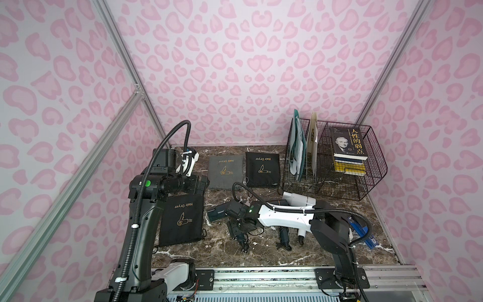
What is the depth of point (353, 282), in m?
0.630
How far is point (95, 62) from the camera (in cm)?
70.0
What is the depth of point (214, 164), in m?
1.140
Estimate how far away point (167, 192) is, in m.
0.469
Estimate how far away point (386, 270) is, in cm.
78.5
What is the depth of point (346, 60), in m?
0.876
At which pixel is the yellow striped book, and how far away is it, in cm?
(340, 163), 98.4 cm
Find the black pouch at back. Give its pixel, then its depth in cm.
(262, 169), 110.5 cm
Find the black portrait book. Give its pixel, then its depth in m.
(348, 142), 0.933 m
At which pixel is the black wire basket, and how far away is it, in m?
(352, 152), 0.883 m
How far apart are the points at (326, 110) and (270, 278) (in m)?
0.903
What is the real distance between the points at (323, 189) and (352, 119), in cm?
47.6
